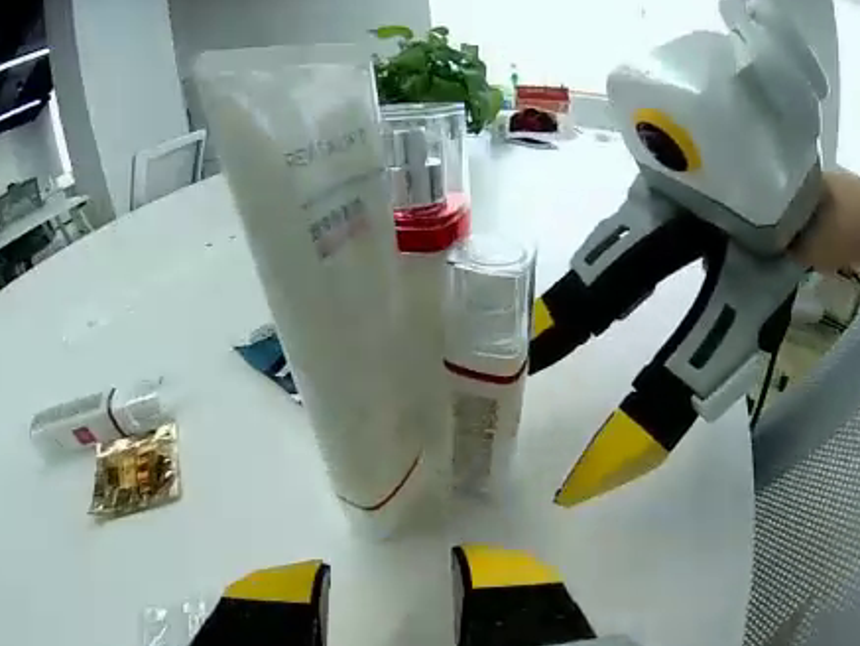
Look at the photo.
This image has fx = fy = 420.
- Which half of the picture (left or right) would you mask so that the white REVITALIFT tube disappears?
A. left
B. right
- A
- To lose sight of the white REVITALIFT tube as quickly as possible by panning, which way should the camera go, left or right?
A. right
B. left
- A
